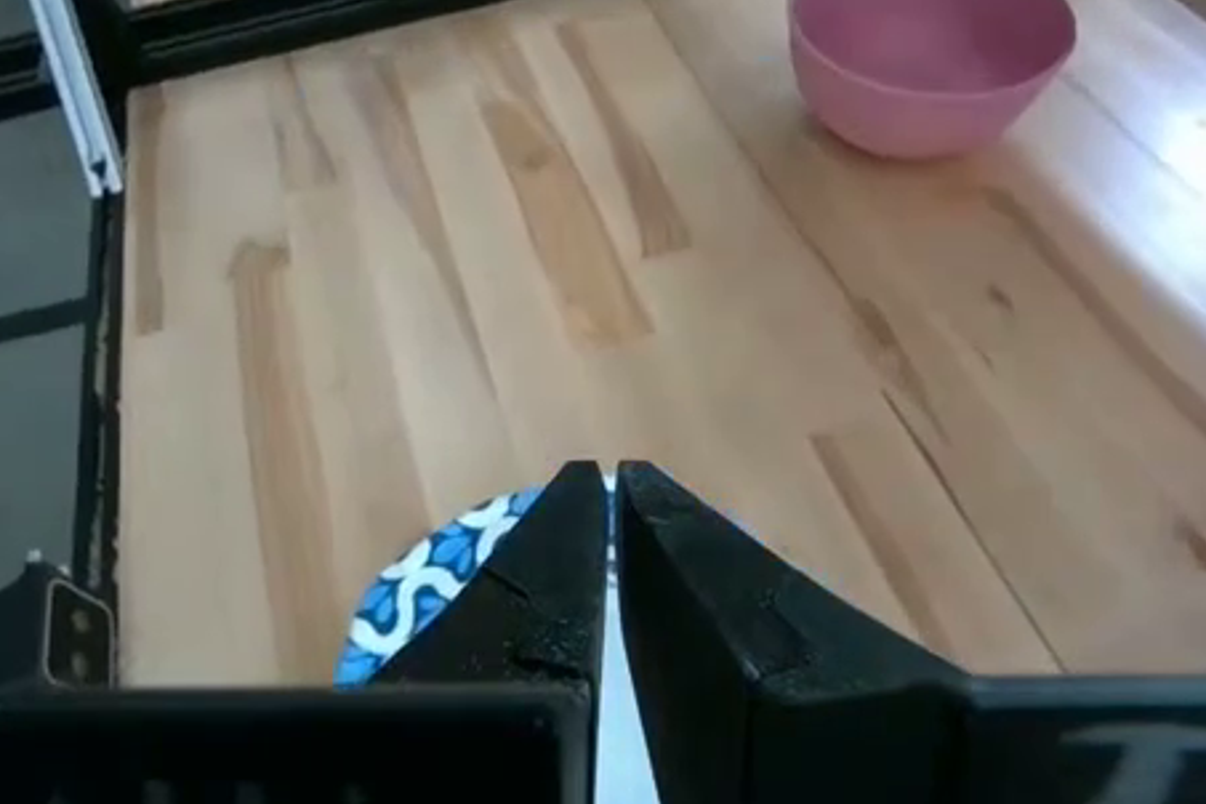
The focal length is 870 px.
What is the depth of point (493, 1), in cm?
63.7
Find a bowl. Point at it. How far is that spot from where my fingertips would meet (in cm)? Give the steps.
Where the fingertips would meet: pixel (625, 512), depth ≈ 10.9 cm
Bowl: pixel (933, 33), depth ≈ 52.5 cm
Ahead = object depth − fingertip depth = 52.5 − 10.9 = 41.6 cm
Right of the fingertips ≈ 22.8 cm
Down from the fingertips ≈ -22.0 cm
Distance = √(ahead² + right² + down²) = √(41.6² + 22.8² + (-22.0)²) = 52.3 cm
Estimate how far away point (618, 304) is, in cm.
45.8
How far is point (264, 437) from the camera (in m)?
0.426
